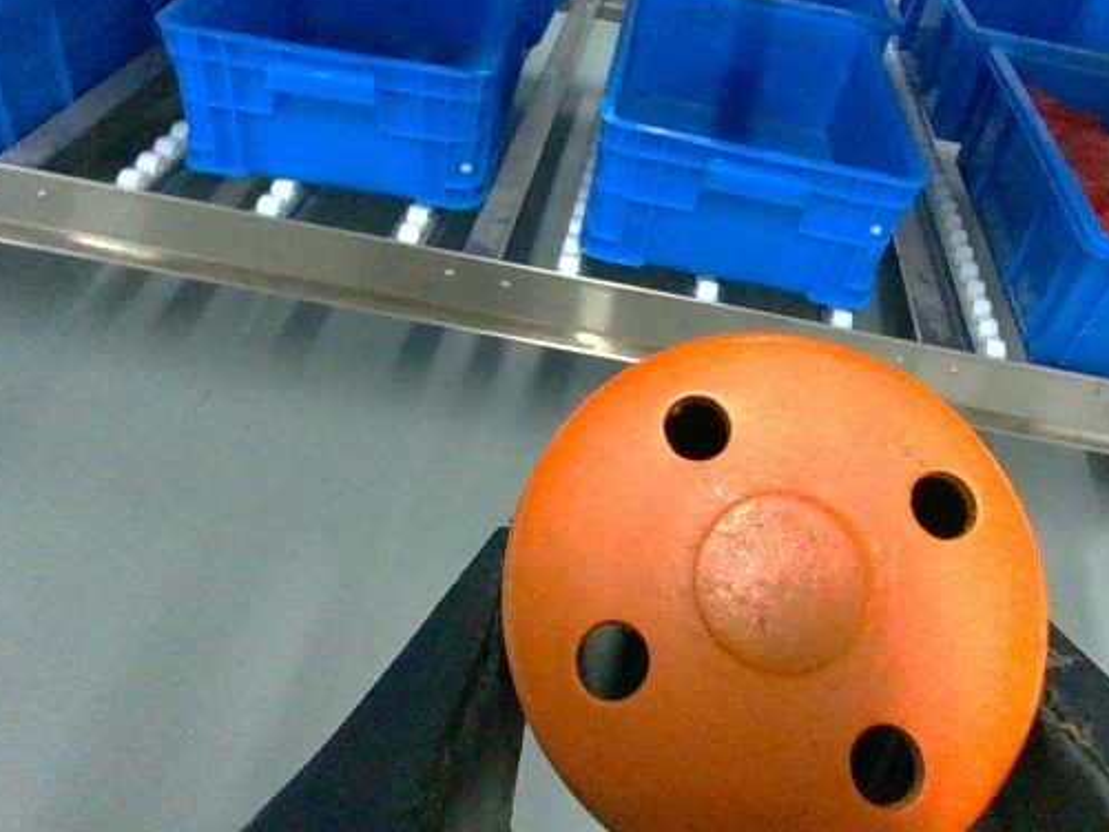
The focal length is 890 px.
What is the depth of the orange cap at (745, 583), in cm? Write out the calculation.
True span: about 4.5 cm
Opposite edges: (505, 583), (1043, 583)
Span in pixels = 1043 - 505 = 538 px
Distance from the camera = focal length * true span / span in pixels = 890 * 4.5 / 538 = 7.4 cm
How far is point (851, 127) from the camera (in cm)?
113.9
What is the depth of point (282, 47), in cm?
83.6
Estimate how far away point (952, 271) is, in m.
1.062
